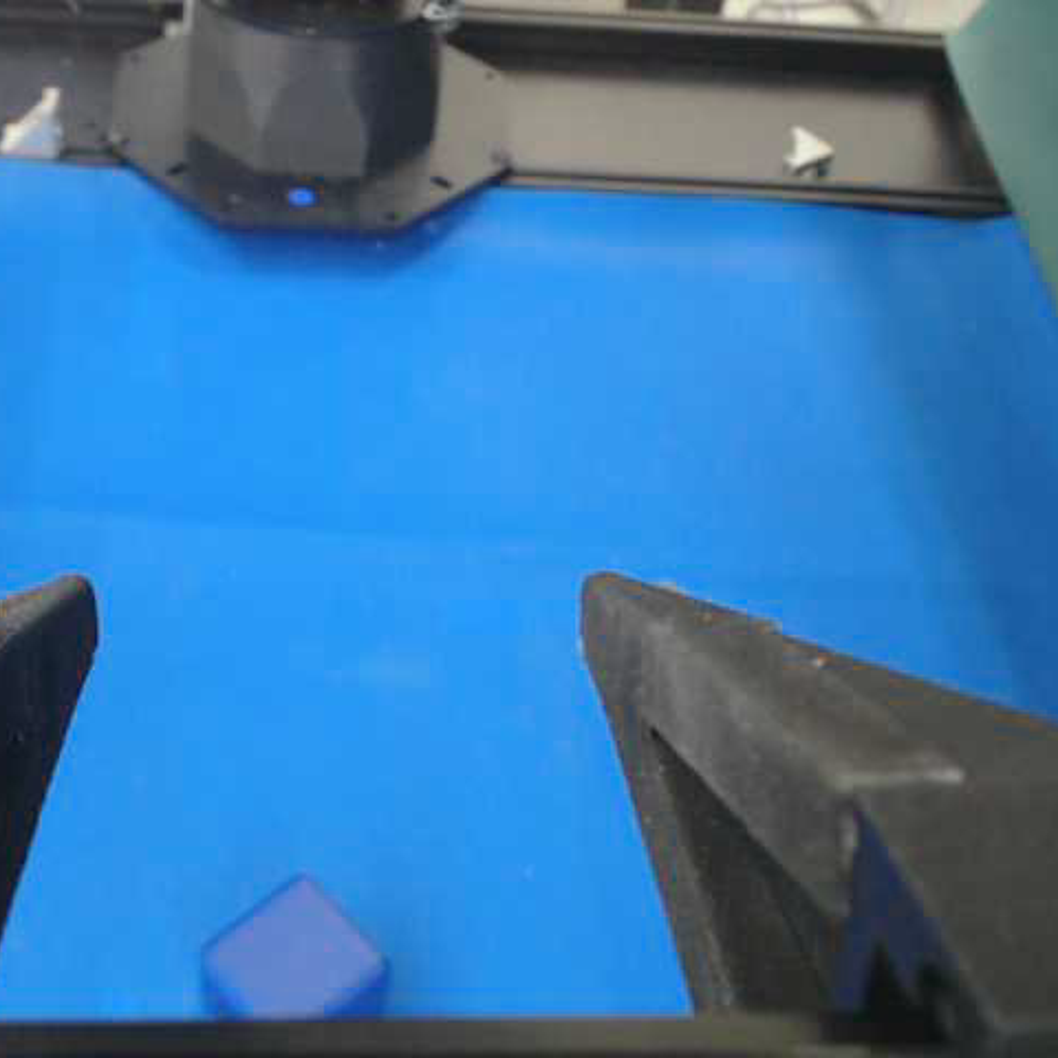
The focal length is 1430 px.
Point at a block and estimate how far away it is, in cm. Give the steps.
Location: (294, 957)
Edges: (203, 947), (378, 947)
Size in pixels = 378 − 203 = 175 px
Actual size ≈ 4.8 cm
Depth = focal length × actual size ÷ size in pixels = 1430 × 4.8 ÷ 175 = 39.2 cm
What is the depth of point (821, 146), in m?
0.732
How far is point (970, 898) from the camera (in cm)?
7.8
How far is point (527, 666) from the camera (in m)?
0.523
